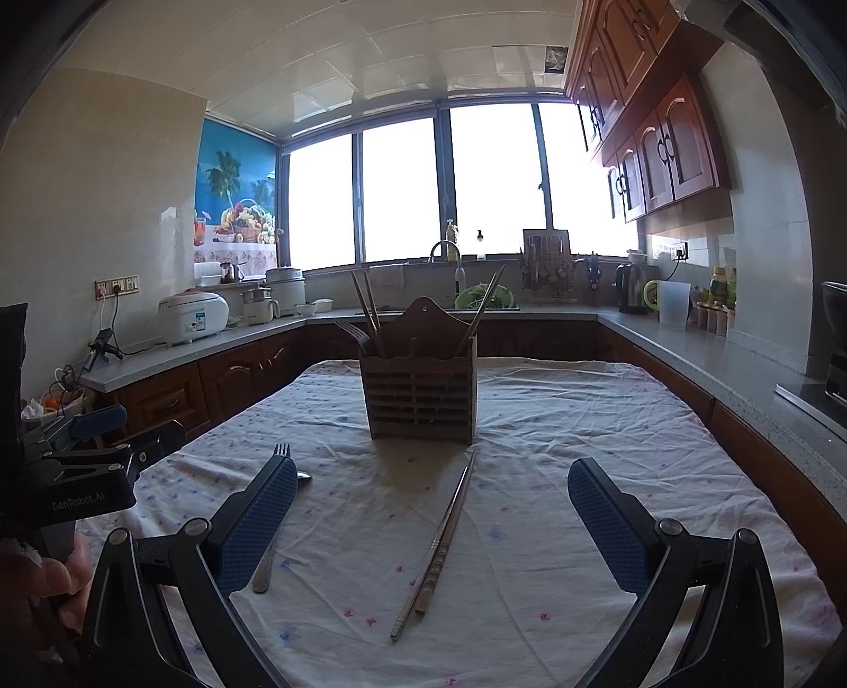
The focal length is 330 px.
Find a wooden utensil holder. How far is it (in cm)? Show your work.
Pixel: (424, 397)
Edges: (363, 390), (476, 390)
Span in the image = 476 - 363 = 113 px
Actual span ≈ 14.7 cm
Depth = focal length × actual span / span in the image = 330 × 14.7 / 113 = 42.9 cm
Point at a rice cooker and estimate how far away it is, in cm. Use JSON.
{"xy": [186, 316], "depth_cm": 110.0}
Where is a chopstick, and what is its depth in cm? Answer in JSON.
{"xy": [460, 493], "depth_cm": 31.2}
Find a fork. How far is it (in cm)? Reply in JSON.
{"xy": [260, 584], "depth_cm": 18.7}
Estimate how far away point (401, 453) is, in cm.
40.0
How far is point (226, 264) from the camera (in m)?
1.68
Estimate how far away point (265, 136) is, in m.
1.88
